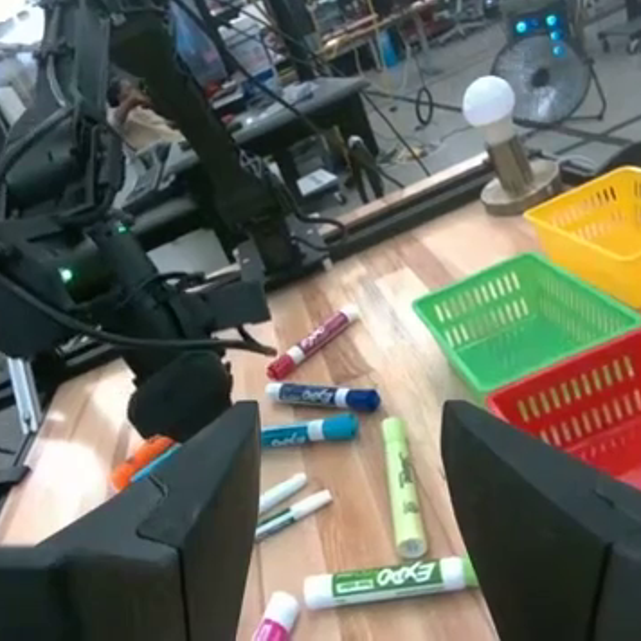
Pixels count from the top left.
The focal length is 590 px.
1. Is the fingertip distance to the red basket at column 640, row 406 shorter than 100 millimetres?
no
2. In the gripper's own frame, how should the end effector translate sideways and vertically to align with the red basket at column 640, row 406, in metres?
right: 0.207 metres, down: 0.124 metres
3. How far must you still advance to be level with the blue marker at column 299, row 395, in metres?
0.373 metres
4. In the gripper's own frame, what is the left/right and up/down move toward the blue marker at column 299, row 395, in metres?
left: 0.007 metres, down: 0.192 metres
